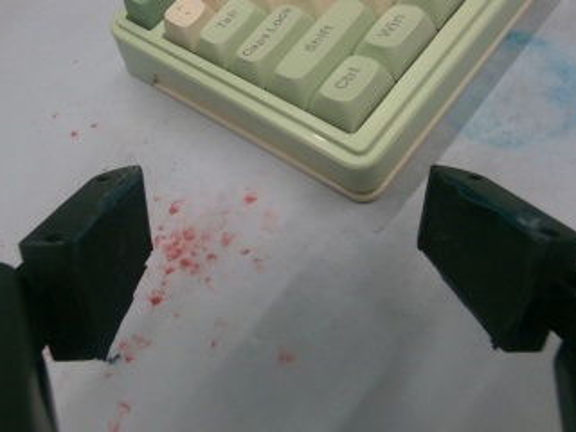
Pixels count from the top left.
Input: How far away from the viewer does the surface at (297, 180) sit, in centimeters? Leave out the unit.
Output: 14.4
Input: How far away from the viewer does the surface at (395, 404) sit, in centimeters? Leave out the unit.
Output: 10.6
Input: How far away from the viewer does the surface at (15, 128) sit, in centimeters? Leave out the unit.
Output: 20.6
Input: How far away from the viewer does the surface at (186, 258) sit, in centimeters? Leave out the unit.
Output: 14.2
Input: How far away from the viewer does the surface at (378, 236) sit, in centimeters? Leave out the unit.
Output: 12.7
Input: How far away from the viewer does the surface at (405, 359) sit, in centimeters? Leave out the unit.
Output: 11.0
